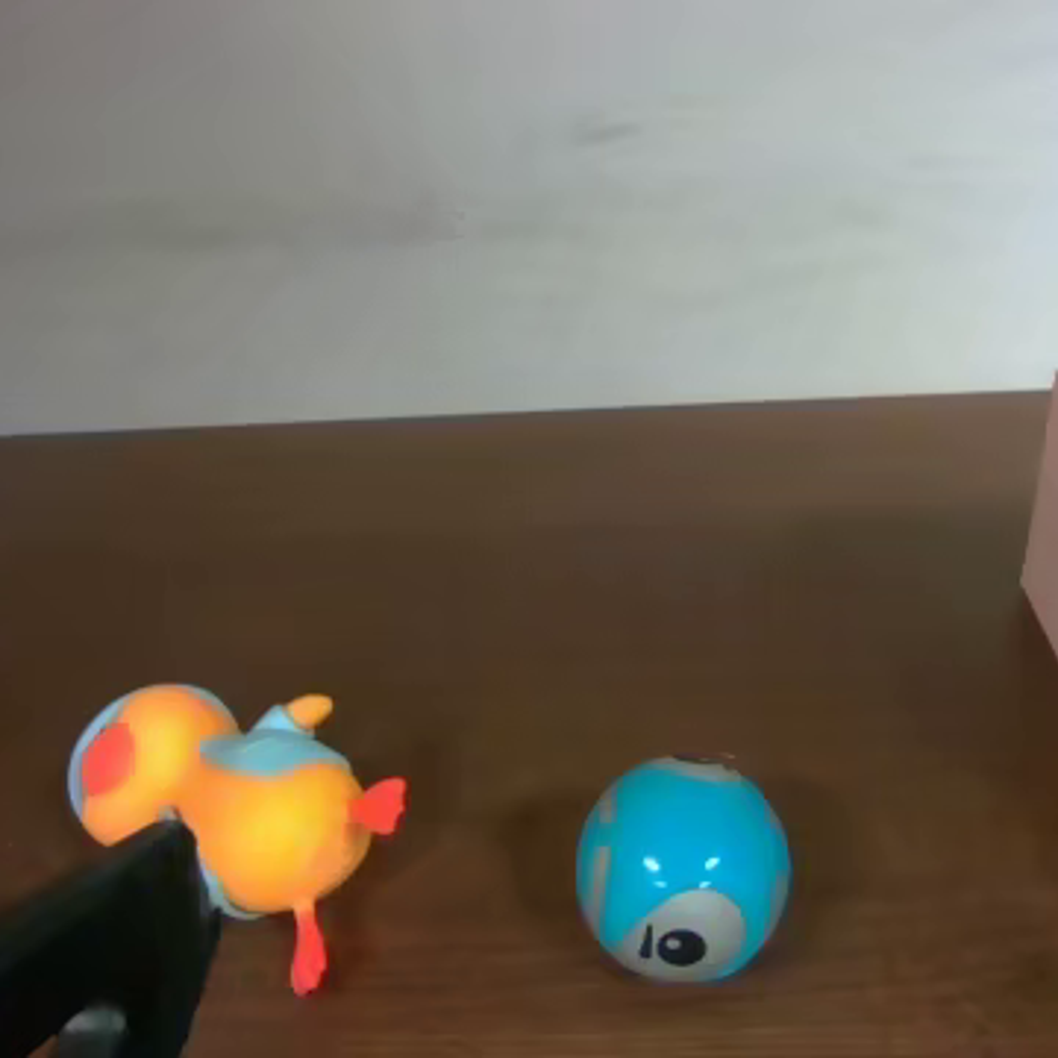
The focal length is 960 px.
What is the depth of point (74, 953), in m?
0.07
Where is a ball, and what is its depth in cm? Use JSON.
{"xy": [686, 865], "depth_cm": 24.1}
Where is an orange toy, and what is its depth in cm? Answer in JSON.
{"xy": [263, 792], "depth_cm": 27.3}
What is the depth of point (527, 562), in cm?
46.6
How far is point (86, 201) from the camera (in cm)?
55.7
